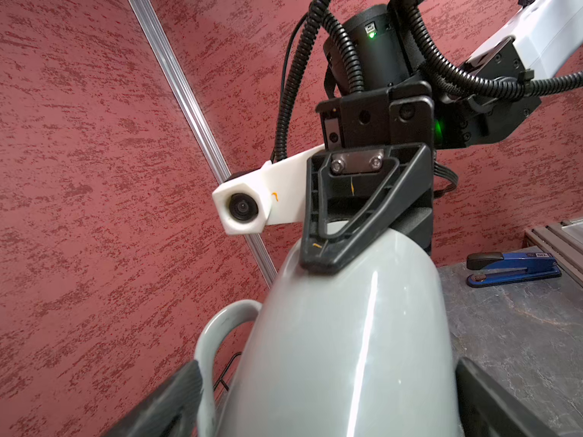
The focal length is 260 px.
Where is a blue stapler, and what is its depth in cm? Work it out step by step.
Location: (536, 265)
Endpoints: (510, 253), (514, 282)
Apparent size = √((514 − 510)² + (282 − 253)²) = 29 px
Physical size ≈ 5.5 cm
Depth = focal length × physical size / apparent size = 260 × 5.5 / 29 = 49.3 cm
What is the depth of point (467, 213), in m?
0.660
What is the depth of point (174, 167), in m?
0.635
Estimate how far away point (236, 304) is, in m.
0.137
